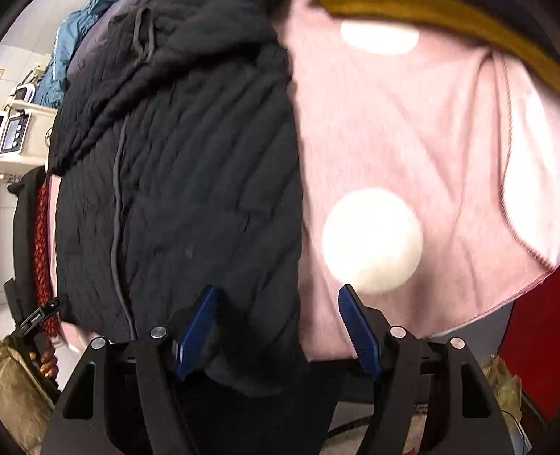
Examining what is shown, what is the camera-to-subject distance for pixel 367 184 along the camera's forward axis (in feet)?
0.463

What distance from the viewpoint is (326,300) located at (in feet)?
0.488

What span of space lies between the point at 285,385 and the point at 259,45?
0.295m

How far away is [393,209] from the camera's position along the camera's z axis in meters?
0.134

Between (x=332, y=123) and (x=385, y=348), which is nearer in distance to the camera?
(x=385, y=348)

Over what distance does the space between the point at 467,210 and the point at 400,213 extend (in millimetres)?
52

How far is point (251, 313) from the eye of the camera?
147 mm

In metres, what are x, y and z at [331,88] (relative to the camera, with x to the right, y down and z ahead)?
(0.041, -0.110, 0.149)

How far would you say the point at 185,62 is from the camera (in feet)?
0.533

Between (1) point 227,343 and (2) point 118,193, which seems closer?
(1) point 227,343

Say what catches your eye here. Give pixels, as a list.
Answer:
- jacket [191, 183]

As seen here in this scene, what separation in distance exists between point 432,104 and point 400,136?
41mm

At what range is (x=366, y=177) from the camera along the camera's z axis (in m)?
0.141

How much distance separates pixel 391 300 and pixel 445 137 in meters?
0.121

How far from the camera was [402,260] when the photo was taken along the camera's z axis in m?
0.131

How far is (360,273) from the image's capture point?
14.2cm

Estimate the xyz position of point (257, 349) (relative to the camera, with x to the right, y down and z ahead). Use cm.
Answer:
(-1.6, 8.8, 14.4)
